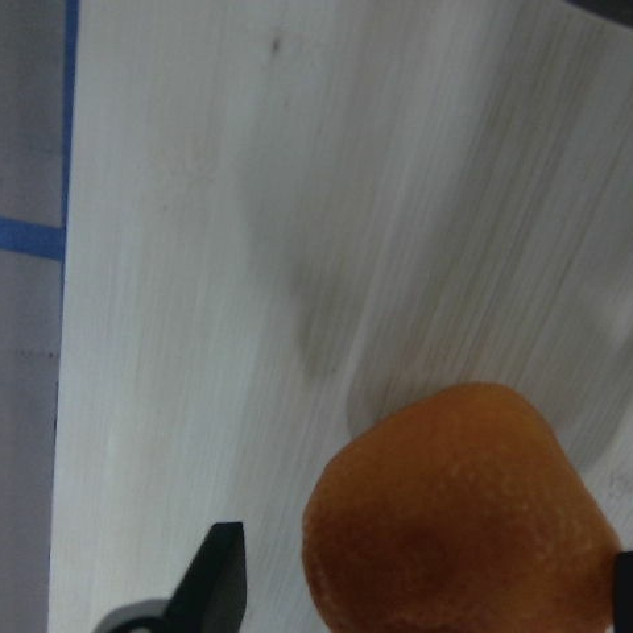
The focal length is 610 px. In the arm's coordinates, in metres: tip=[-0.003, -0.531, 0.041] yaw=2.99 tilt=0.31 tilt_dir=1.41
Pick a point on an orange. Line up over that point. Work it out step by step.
Orange: at (460, 514)
Spot straight below the gripper: (418, 459)
Gap right in the picture: about 0.007 m
Gap up in the picture: about 0.023 m (measured in the arm's xy plane; from this camera angle, the point appears below the landing spot)
Picture right, in the arm's axes = (cos(yaw), sin(yaw)) = (cos(2.99), sin(2.99)) = (-0.989, 0.151)
Picture up, in the arm's axes = (-sin(yaw), cos(yaw)) = (-0.151, -0.989)
Move = gap right * picture right + gap up * picture up = 0.007 * (-0.989, 0.151) + 0.023 * (-0.151, -0.989) = (-0.010, -0.022) m
Goal = tip + move = (-0.003, -0.531) + (-0.010, -0.022) = (-0.013, -0.553) m
Distance to move = sqrt((-0.010)^2 + (-0.022)^2) = 0.024 m
Already lined up (within 0.02 m)? 0.024 >= 0.02, so no
